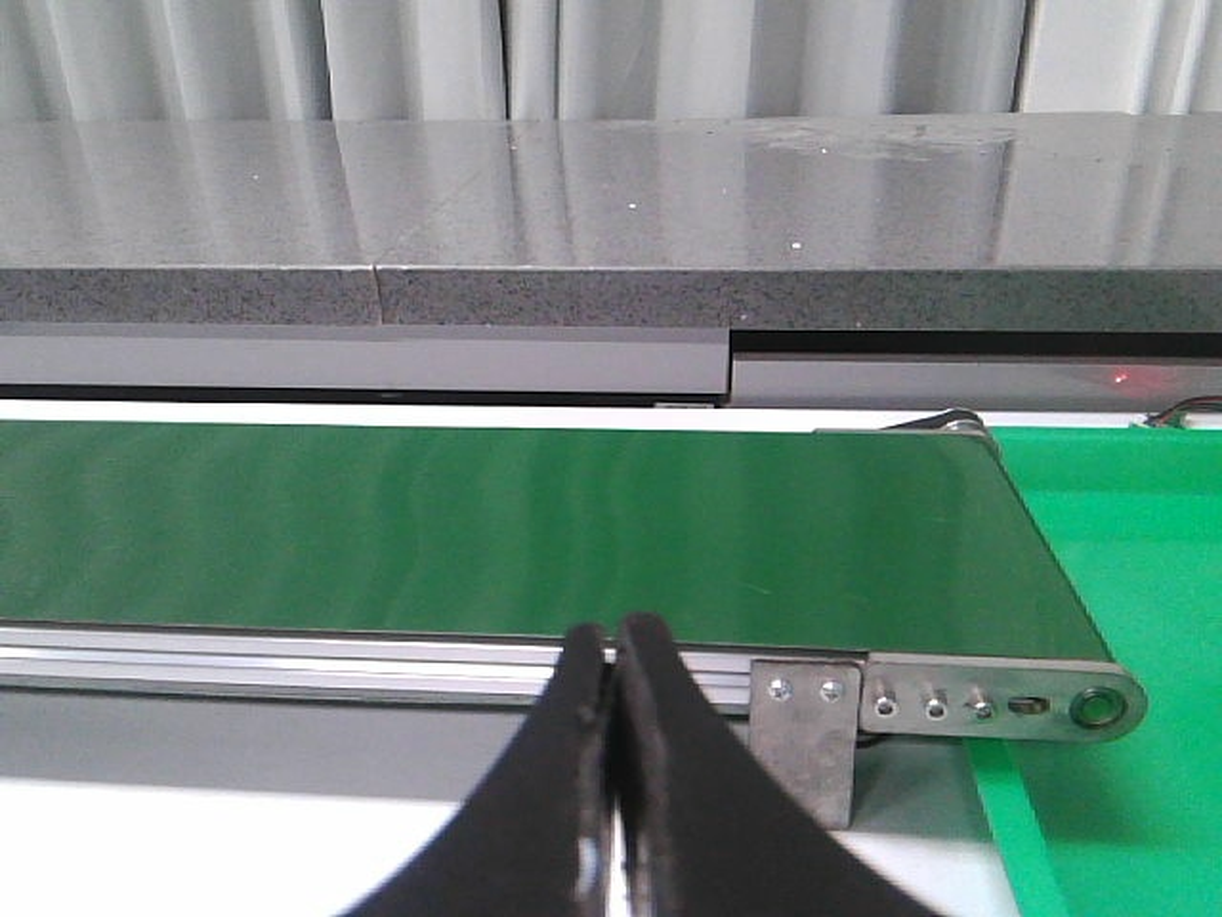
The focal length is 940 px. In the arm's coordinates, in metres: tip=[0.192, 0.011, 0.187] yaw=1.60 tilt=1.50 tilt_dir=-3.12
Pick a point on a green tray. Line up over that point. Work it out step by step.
Green tray: pixel (1127, 575)
Going straight down, the gripper lands: below the picture
Error right in the picture ≈ 0.237 m
Error up in the picture ≈ 0.279 m
Picture right, in the arm's axes = (cos(yaw), sin(yaw)) = (cos(1.60), sin(1.60)) = (-0.029, 1.000)
Picture up, in the arm's axes = (-sin(yaw), cos(yaw)) = (-1.000, -0.029)
Move = error right × picture right + error up × picture up = 0.237 × (-0.029, 1.000) + 0.279 × (-1.000, -0.029) = (-0.286, 0.229) m
Target = tip + move = (0.192, 0.011) + (-0.286, 0.229) = (-0.094, 0.240) m
Length of the move = √((-0.286)² + 0.229²) = 0.366 m
Lined up before the move (within 0.02 m)? 0.366 ≥ 0.02, so no
